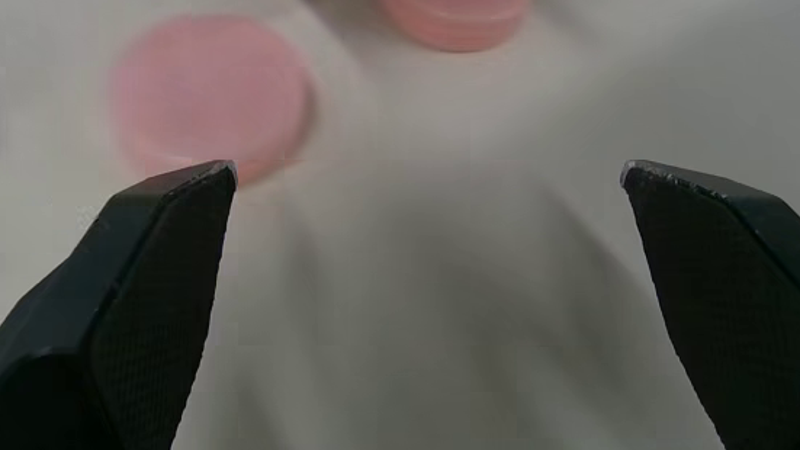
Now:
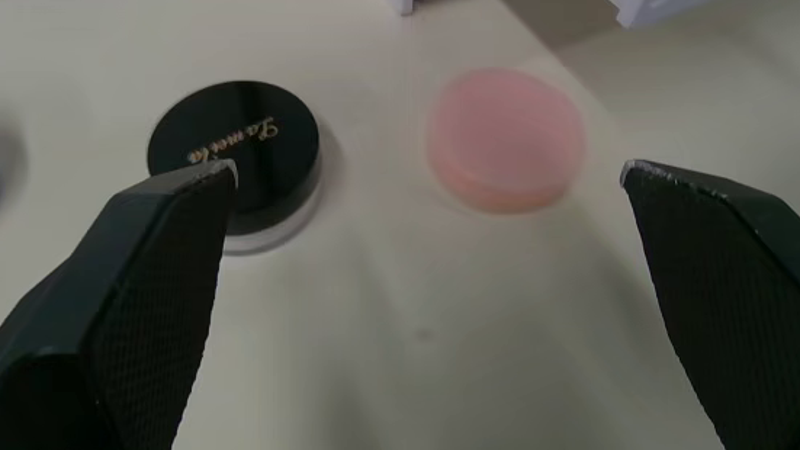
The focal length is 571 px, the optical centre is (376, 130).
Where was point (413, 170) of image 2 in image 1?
[91, 147]
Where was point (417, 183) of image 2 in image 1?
[94, 164]
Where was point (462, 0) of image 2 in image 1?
out of view
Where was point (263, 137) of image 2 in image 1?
out of view
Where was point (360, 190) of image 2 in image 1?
[12, 177]
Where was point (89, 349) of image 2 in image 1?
on the gripper
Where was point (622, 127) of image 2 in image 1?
[370, 85]
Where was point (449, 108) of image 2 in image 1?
[149, 66]
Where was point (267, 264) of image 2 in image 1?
out of view
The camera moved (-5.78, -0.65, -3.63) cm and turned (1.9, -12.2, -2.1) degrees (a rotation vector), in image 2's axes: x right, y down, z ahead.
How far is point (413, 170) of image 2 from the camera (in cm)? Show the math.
Same point in image 1: (91, 147)
Lens distortion: small
With the camera's turn undone = (91, 147) rotated by (-1.9, 12.2, 2.1) degrees = (229, 156)
Shift in x = 229 − 413 = -184 px
Pixels from centre = 229 − 376 = -147 px
Depth = (focal length × move right − pixels from centre × move ahead) / shift = (571 × (-5.78) − (-147) × (-3.63)) / (-184) = (-3300.38 − 533.61) / (-184) = -3833.99 / (-184) = 20.8 cm
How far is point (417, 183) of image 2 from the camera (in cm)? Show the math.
Same point in image 1: (94, 164)
Lens distortion: small
With the camera's turn undone = (94, 164) rotated by (-1.9, 12.2, 2.1) degrees = (231, 172)
Shift in x = 231 − 417 = -186 px
Pixels from centre = 231 − 376 = -145 px
Depth = (focal length × move right − pixels from centre × move ahead) / shift = (571 × (-5.78) − (-145) × (-3.63)) / (-186) = (-3300.38 − 526.35) / (-186) = -3826.73 / (-186) = 20.6 cm
